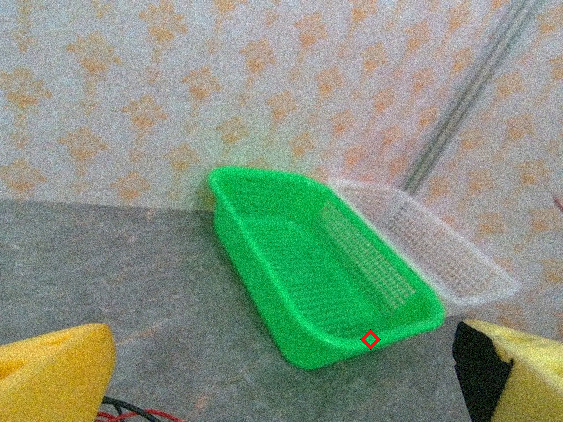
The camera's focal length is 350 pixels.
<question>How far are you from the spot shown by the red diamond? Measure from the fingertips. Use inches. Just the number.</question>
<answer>12.3</answer>
